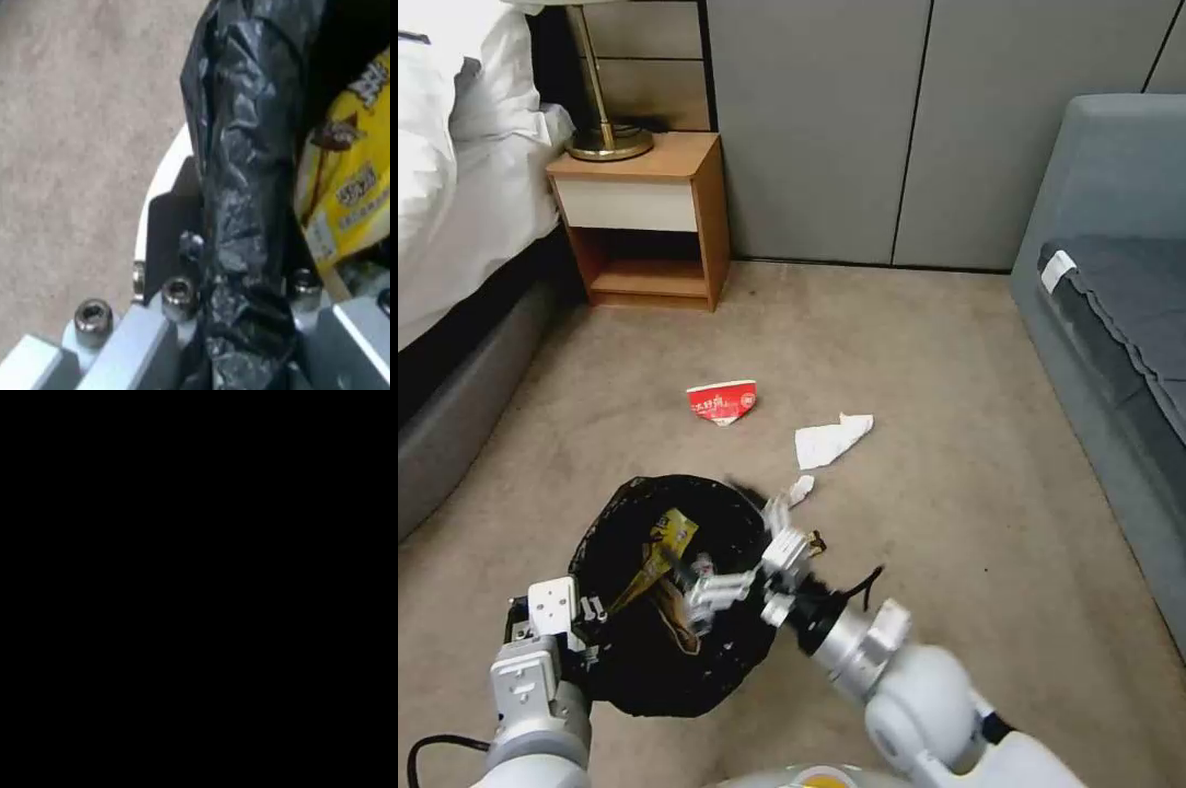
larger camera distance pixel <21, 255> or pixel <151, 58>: pixel <151, 58>
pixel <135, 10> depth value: 604 mm
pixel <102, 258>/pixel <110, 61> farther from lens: pixel <110, 61>
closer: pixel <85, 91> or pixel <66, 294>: pixel <66, 294>
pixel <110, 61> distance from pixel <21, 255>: 234 mm
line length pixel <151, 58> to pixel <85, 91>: 94 mm
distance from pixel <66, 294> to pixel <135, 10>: 336 mm
